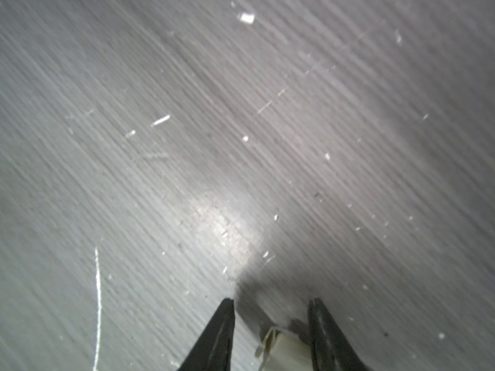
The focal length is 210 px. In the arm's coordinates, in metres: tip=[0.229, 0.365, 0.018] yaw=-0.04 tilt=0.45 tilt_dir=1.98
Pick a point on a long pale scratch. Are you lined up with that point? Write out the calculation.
Long pale scratch: at (99, 304)
Spot straight below the gripper: (272, 301)
Error right in the picture ≈ -0.098 m
Error up in the picture ≈ -0.011 m
Picture right, in the arm's axes = (cos(yaw), sin(yaw)) = (cos(-0.04), sin(-0.04)) = (0.999, -0.040)
Picture up, in the arm's axes = (-sin(yaw), cos(yaw)) = (0.040, 0.999)
Move = error right · picture right + error up · picture up = -0.098 · (0.999, -0.040) + (-0.011) · (0.040, 0.999) = (-0.098, -0.007) m
Target = tip + move = (0.229, 0.365) + (-0.098, -0.007) = (0.131, 0.358) m
Length of the move = √((-0.098)² + (-0.007)²) = 0.098 m
Lined up (within 0.02 m)? 0.098 ≥ 0.02, so no
